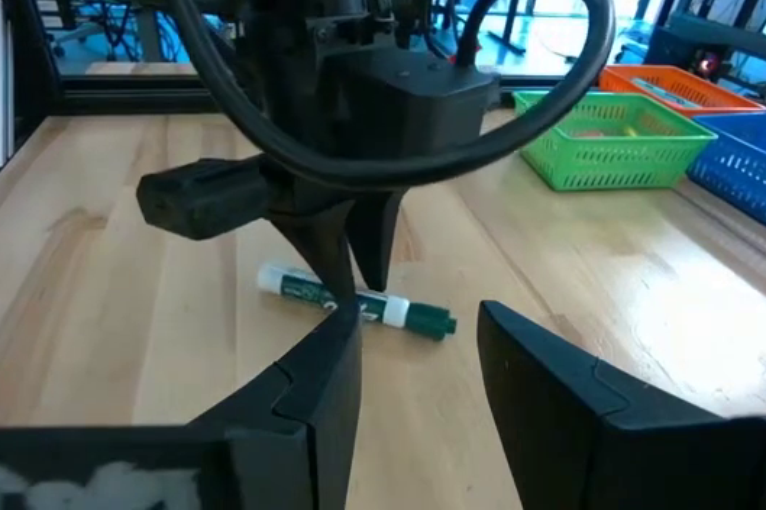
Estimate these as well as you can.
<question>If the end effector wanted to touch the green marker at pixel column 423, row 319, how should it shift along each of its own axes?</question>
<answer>0.4 in to the right, then 3.0 in down, then 5.4 in forward</answer>
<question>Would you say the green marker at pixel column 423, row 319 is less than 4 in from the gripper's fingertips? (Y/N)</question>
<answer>N</answer>
